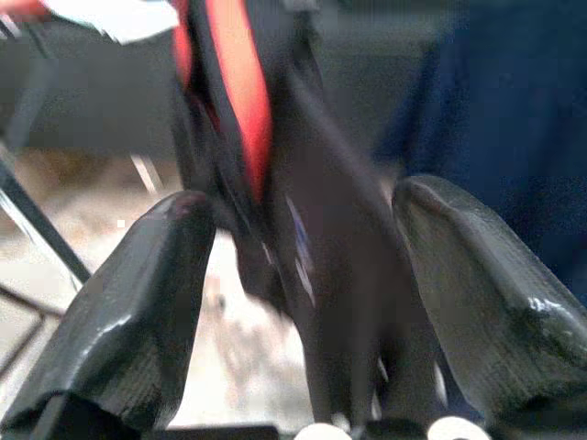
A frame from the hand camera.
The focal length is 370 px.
real distance the surface at x=466, y=236 to the surface at x=175, y=272 (inches): 2.1
the surface at x=175, y=272 range from camera (inches): 2.6
the surface at x=95, y=275 depth value (inches): 2.6
Distance (the surface at x=260, y=389, the surface at x=490, y=273) (inches): 33.1
depth of the surface at x=466, y=236 (inches): 2.7
viewer distance to the surface at x=483, y=403 (inches): 2.6
camera range to the surface at x=260, y=389 (inches): 31.9
